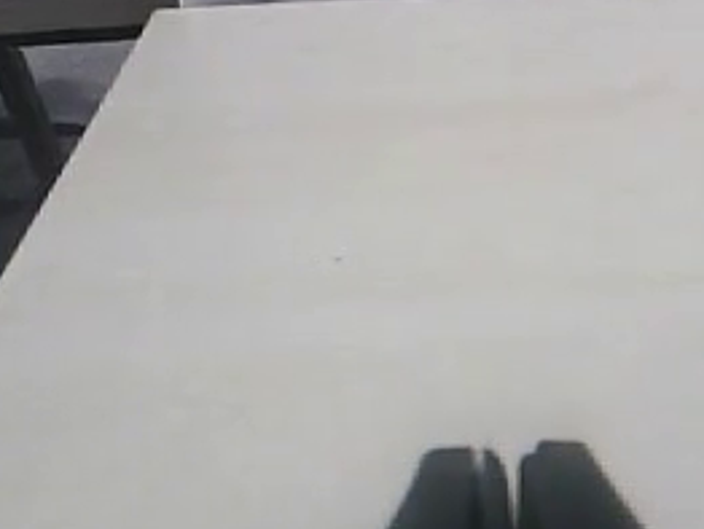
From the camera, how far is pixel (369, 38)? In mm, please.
Pixel (369, 38) sits about 625 mm away.
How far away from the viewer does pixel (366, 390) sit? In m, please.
About 0.420 m from the camera.
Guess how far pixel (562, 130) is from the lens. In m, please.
0.530 m, roughly.
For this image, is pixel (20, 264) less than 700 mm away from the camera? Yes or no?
Yes
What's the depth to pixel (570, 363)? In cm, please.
Estimated at 41.4 cm.
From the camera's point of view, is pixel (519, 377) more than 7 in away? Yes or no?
Yes
